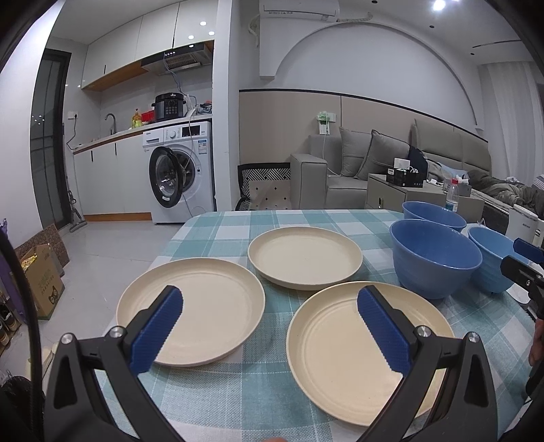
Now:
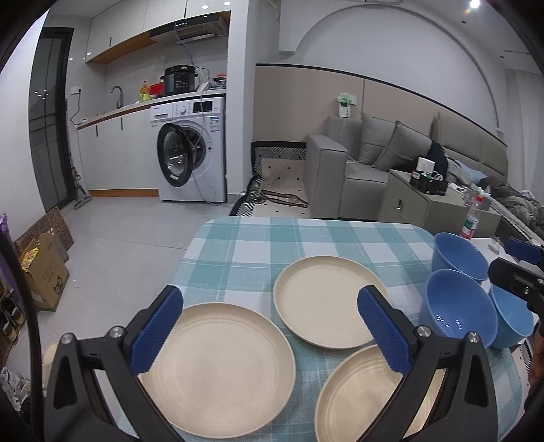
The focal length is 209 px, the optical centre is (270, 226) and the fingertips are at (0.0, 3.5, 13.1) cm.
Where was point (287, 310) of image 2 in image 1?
[262, 266]
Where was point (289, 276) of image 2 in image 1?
[265, 242]
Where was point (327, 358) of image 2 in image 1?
[301, 299]
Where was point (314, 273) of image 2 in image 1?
[289, 240]
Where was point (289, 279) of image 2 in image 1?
[264, 243]
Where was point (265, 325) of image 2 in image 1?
[239, 271]
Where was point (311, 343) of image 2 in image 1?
[284, 286]
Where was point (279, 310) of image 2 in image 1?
[254, 263]
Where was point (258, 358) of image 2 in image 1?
[232, 300]
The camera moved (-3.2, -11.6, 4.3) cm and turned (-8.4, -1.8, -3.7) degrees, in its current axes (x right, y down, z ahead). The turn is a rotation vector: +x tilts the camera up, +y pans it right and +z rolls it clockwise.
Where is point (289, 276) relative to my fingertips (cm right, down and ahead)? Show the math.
Same point in image 1: (265, 242)
Lens distortion: small
Without the rotation = (265, 242) rotated by (8.4, 1.8, 3.7) degrees = (272, 211)
Parallax in y = 211 - 276 = -65 px
Pixels from centre = 211 - 226 = -15 px
Depth = (focal length · move down - pixels from centre · move ahead) / parallax = (209 · (-11.6) - (-15) · 4.3) / (-65) = (-2424.4 - (-64.5)) / (-65) = -2359.9 / (-65) = 36.3 cm
Right of the camera ≈ 3.4 cm
Down from the camera ≈ 9.0 cm
Offset = (right, down, depth) - fingertips = (3.4, 9.0, 36.3) - (0.0, 3.5, 13.1) = (3.4, 5.5, 23.2) cm
Between the fingers? no
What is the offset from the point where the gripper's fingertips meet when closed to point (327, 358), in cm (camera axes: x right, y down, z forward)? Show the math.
Same point in image 1: (301, 299)
Lens distortion: too large to triangulate
Estimated depth ≈ 23.9 cm
Right of the camera ≈ 7.9 cm
Down from the camera ≈ 18.3 cm
Offset = (right, down, depth) - fingertips = (7.9, 18.3, 23.9) - (0.0, 3.5, 13.1) = (7.9, 14.8, 10.8) cm
Between the fingers? no
